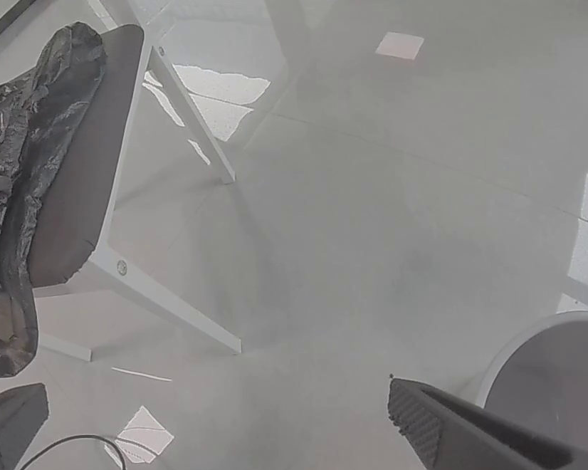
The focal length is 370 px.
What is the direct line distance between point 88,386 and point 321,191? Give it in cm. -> 61.6 centimetres
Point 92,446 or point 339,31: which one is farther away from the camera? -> Point 339,31
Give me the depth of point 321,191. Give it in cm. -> 73.5 centimetres
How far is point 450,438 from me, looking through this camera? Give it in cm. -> 7.6 centimetres
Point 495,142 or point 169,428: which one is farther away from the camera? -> Point 495,142
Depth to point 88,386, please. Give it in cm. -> 64.2 centimetres
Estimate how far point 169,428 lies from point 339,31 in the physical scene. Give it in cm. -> 102.7 centimetres
